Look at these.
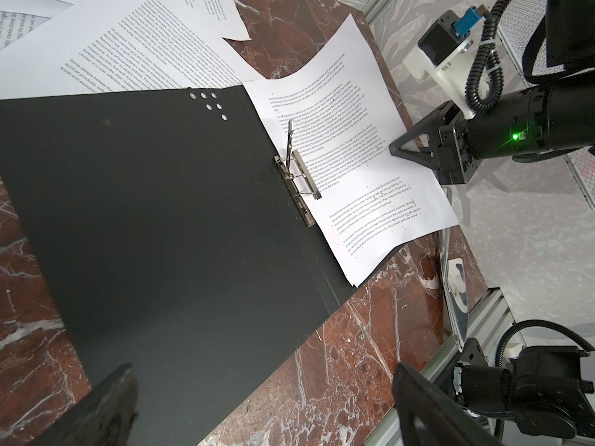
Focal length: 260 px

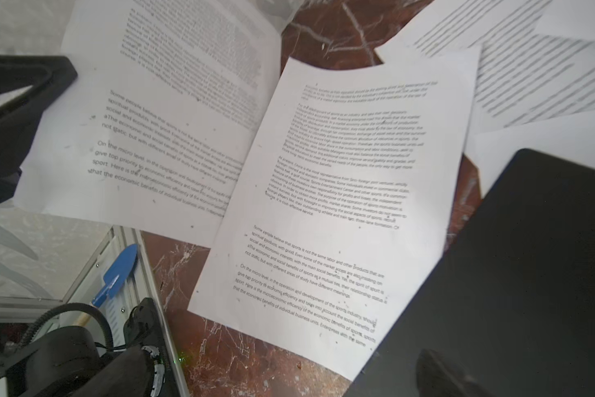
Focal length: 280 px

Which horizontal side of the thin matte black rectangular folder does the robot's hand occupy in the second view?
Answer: left
